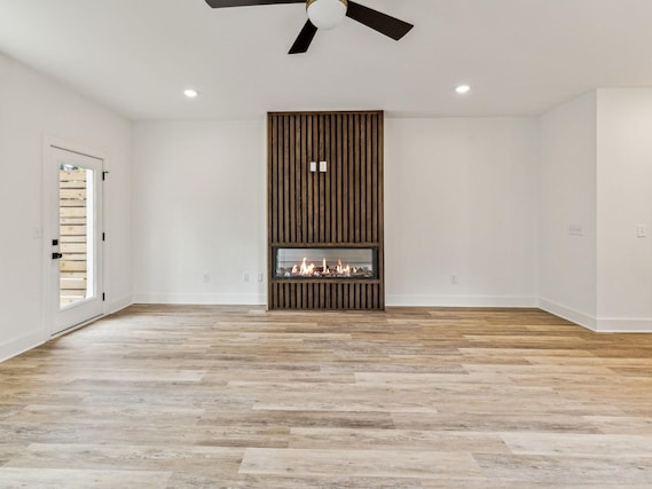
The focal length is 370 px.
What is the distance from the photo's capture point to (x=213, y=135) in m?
5.53

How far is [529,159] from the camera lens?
5.49 meters

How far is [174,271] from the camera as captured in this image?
18.2 ft

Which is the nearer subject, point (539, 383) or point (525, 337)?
point (539, 383)

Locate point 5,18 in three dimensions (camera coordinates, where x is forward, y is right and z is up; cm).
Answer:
(267, -239, 168)

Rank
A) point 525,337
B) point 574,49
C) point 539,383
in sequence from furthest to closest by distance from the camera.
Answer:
point 525,337 > point 574,49 > point 539,383

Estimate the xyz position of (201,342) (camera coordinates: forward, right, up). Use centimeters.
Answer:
(371, -127, -100)

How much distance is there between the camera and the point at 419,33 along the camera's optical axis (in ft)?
9.93

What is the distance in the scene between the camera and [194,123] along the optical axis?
18.1ft

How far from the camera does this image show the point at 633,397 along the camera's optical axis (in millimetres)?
2604

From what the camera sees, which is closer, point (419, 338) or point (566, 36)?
point (566, 36)

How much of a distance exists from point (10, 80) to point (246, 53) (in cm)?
221

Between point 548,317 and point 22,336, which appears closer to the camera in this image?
point 22,336

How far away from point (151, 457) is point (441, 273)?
14.9 feet

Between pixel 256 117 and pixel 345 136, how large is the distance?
1.35m

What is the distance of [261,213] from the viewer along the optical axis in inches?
217

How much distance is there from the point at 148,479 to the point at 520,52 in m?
4.15

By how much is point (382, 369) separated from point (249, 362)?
1.14 meters

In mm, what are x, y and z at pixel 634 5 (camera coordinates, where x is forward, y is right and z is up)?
(2680, 2163, 1684)

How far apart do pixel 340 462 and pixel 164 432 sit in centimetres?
102

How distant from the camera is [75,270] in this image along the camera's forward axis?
14.0 ft

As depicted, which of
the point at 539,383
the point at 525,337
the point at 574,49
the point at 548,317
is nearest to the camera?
the point at 539,383

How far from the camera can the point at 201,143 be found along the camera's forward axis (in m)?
5.54
